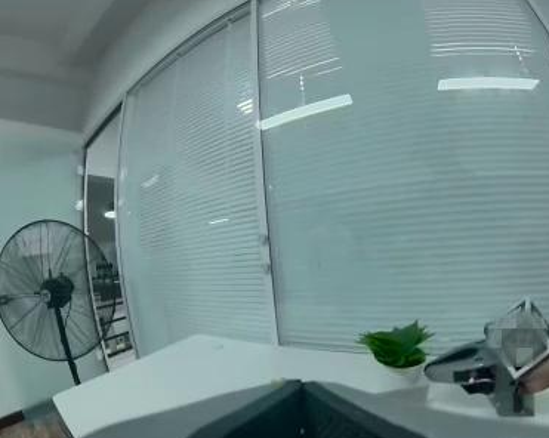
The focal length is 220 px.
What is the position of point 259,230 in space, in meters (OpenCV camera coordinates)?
(-0.050, 0.037, 0.760)

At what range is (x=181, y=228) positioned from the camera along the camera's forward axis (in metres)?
0.984

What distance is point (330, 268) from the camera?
639 millimetres

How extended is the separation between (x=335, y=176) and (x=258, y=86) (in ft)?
1.596

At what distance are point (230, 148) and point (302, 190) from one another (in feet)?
1.179

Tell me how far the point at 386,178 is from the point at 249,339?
0.718 m

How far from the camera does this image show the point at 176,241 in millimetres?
993

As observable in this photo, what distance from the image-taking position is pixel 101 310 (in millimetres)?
1718

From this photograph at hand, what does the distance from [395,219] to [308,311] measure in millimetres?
386

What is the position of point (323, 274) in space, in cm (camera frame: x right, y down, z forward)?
(14.7, 16.6, 64.8)

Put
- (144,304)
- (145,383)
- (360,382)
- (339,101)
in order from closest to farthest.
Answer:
(360,382) → (145,383) → (339,101) → (144,304)

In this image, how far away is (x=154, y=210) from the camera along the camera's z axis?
110.6 cm

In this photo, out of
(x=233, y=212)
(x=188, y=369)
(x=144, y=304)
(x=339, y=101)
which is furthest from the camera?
(x=144, y=304)

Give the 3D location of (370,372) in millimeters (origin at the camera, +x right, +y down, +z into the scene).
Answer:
(234, 373, 431)

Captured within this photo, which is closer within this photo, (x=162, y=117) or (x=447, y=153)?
(x=447, y=153)

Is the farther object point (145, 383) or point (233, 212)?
point (233, 212)

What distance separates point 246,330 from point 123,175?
1240 millimetres

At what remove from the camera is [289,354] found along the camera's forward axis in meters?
0.602

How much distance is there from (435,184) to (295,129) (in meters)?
0.468

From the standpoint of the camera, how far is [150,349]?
1101 mm

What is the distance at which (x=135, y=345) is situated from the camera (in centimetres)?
118.2

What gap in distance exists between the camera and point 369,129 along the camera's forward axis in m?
0.627

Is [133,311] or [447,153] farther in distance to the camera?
[133,311]
